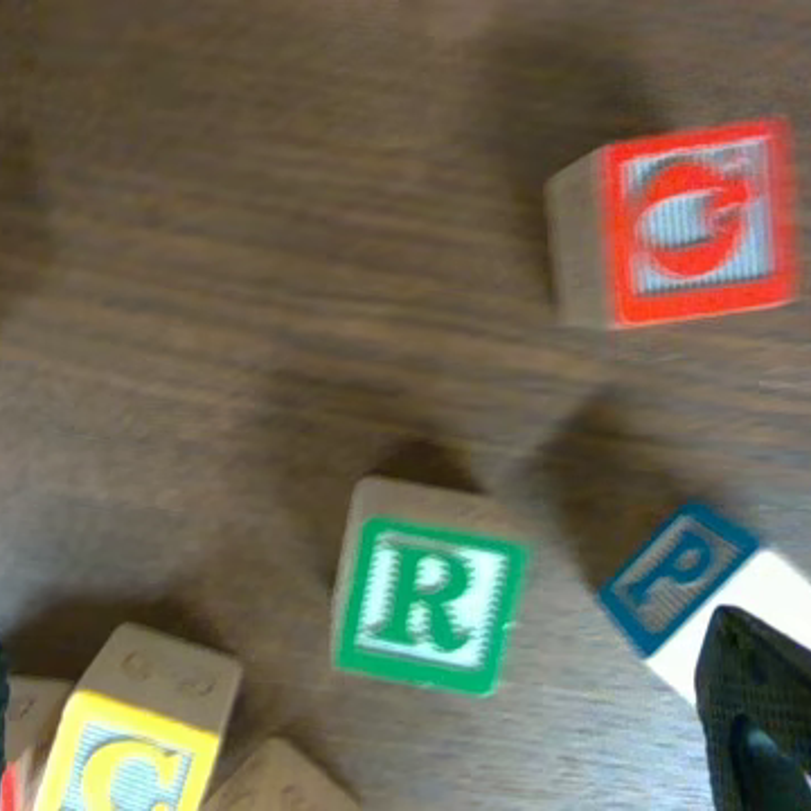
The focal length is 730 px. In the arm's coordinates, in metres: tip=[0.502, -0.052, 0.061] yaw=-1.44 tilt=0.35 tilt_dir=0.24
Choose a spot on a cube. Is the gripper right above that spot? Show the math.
Cube: pixel (433, 550)
Spot straight below the gripper: (331, 564)
Offset right in the image ≈ 0.019 m
Offset up in the image ≈ 0.005 m
Image right, in the arm's axes = (cos(yaw), sin(yaw)) = (cos(-1.44), sin(-1.44)) = (0.130, -0.991)
Image up, in the arm's axes = (-sin(yaw), cos(yaw)) = (0.991, 0.130)
Move = offset right · image right + offset up · image up = 0.019 · (0.130, -0.991) + 0.005 · (0.991, 0.130) = (0.007, -0.018) m
New position = tip + move = (0.502, -0.052) + (0.007, -0.018) = (0.509, -0.070) m
Length of the move = √(0.007² + (-0.018)²) = 0.019 m
Lined up (within 0.02 m)? 0.019 < 0.02, so yes
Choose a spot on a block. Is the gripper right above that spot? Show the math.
Block: pixel (670, 206)
Spot straight below the gripper: (331, 564)
Offset right in the image ≈ 0.055 m
Offset up in the image ≈ 0.064 m
Image right, in the arm's axes = (cos(yaw), sin(yaw)) = (cos(-1.44), sin(-1.44)) = (0.130, -0.991)
Image up, in the arm's axes = (-sin(yaw), cos(yaw)) = (0.991, 0.130)
Move = offset right · image right + offset up · image up = 0.055 · (0.130, -0.991) + 0.064 · (0.991, 0.130) = (0.071, -0.046) m
New position = tip + move = (0.502, -0.052) + (0.071, -0.046) = (0.573, -0.098) m
Length of the move = √(0.071² + (-0.046)²) = 0.085 m
Lined up (within 0.02 m)? 0.085 ≥ 0.02, so no
